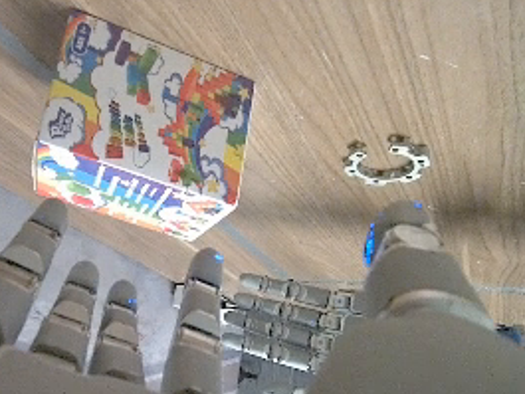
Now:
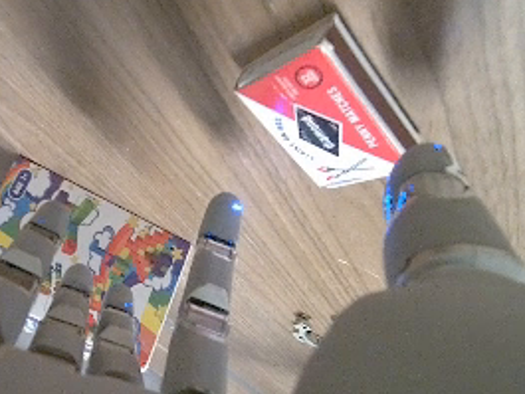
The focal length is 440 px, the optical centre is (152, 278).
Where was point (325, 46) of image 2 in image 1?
out of view
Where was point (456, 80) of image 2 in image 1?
out of view
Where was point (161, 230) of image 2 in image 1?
[225, 72]
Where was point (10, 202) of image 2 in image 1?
[76, 59]
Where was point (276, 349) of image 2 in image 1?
[313, 201]
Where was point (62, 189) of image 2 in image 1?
[123, 39]
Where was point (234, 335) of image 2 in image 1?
[270, 197]
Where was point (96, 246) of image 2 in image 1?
[168, 94]
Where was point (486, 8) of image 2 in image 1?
out of view
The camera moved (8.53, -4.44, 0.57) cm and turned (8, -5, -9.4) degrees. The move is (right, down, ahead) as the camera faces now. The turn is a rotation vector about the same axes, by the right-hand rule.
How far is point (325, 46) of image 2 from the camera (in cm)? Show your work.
Match in image 1: out of view, so can't triangulate
Depth ≈ 12.5 cm
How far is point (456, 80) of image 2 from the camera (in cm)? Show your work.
Match in image 1: out of view, so can't triangulate
Depth ≈ 13.0 cm
